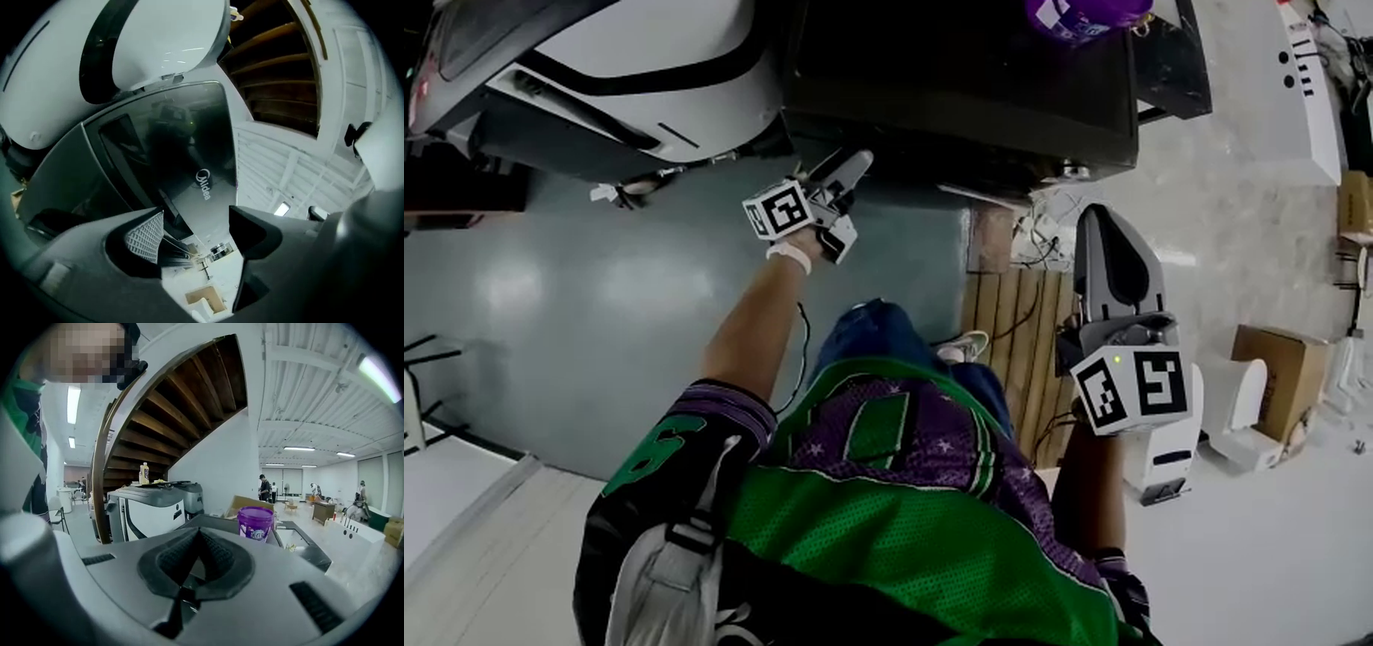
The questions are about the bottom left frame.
Which object lies further away from the lens, point (178, 438) or the wooden staircase at (164, 405)? -> Point (178, 438)
Less than 1 m from the camera: is that where point (144, 487) is? Answer yes or no. -> Yes
Say the depth of point (204, 447). -> ~1.72 m
point (287, 498) vs point (203, 442), which is further away -> Point (287, 498)
How far away from the viewer does point (197, 401) sit? -> ~1.08 m
What's the distance to point (282, 482) from the camera position? -> ~4.38 m
Give an estimate of the distance between the wooden staircase at (164, 405) and point (282, 482). -> ~6.13 m
What's the distance between point (203, 442) and point (287, 498)? -> ~6.12 m
